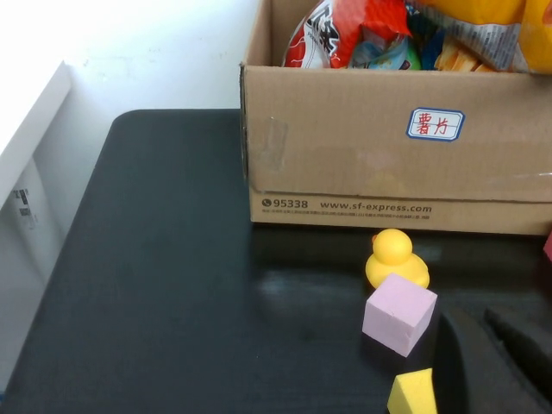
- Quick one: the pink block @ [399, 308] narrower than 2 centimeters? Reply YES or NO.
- NO
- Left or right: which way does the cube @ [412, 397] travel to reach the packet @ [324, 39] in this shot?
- Left
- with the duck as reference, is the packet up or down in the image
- Up
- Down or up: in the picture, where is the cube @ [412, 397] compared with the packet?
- Down
